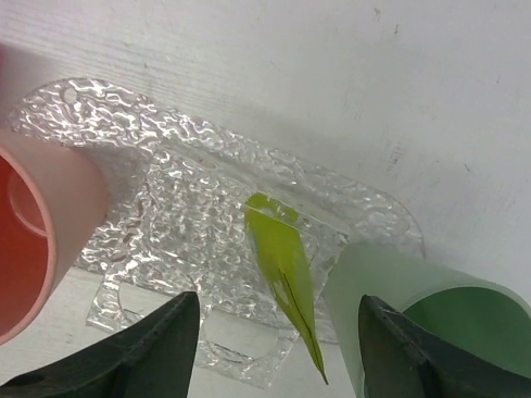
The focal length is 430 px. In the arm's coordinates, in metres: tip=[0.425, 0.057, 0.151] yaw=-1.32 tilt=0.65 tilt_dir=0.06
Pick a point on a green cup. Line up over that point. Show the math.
Green cup: at (477, 314)
Going straight down, the gripper lands at: (249, 230)
Error right in the picture ≈ 0.112 m
Error up in the picture ≈ -0.030 m
Picture right, in the arm's axes = (cos(yaw), sin(yaw)) = (cos(-1.32), sin(-1.32)) = (0.248, -0.969)
Picture up, in the arm's axes = (-sin(yaw), cos(yaw)) = (0.969, 0.248)
Move = error right × picture right + error up × picture up = 0.112 × (0.248, -0.969) + (-0.030) × (0.969, 0.248) = (-0.001, -0.116) m
New position = tip + move = (0.425, 0.057) + (-0.001, -0.116) = (0.424, -0.059) m
Length of the move = √((-0.001)² + (-0.116)²) = 0.116 m
Lined up to begin with (within 0.02 m)? 0.116 ≥ 0.02, so no
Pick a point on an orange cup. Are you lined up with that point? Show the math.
Orange cup: at (23, 200)
Going straight down, the gripper lands at: (249, 230)
Error right in the picture ≈ -0.138 m
Error up in the picture ≈ 0.022 m
Picture right, in the arm's axes = (cos(yaw), sin(yaw)) = (cos(-1.32), sin(-1.32)) = (0.248, -0.969)
Picture up, in the arm's axes = (-sin(yaw), cos(yaw)) = (0.969, 0.248)
Move = error right × picture right + error up × picture up = -0.138 × (0.248, -0.969) + 0.022 × (0.969, 0.248) = (-0.013, 0.139) m
New position = tip + move = (0.425, 0.057) + (-0.013, 0.139) = (0.412, 0.196) m
Length of the move = √((-0.013)² + 0.139²) = 0.140 m
Lined up (within 0.02 m)? 0.140 ≥ 0.02, so no
